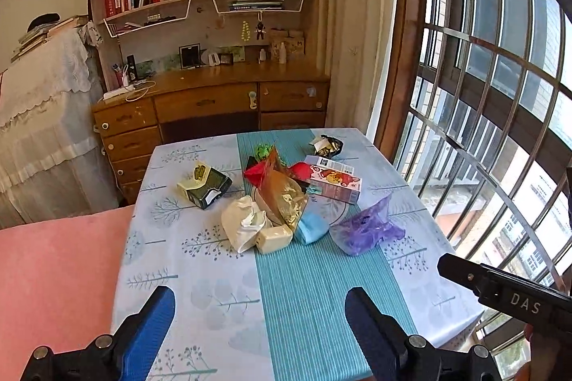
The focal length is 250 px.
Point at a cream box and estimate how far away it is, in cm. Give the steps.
Position in the image: (275, 239)
Opposite edges: (255, 242), (292, 236)
Span in the image = √((292 - 255)² + (242 - 236)²) = 37 px
True span ≈ 6.5 cm
Depth = focal length · true span / span in the image = 250 · 6.5 / 37 = 43.9 cm
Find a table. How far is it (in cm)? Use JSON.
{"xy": [208, 313], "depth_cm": 36.5}
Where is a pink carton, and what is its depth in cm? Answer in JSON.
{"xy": [334, 183], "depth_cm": 50.5}
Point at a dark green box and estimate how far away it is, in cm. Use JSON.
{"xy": [206, 187], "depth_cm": 52.7}
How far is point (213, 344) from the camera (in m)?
0.33
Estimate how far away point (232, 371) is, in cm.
30.3
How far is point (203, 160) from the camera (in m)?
0.65
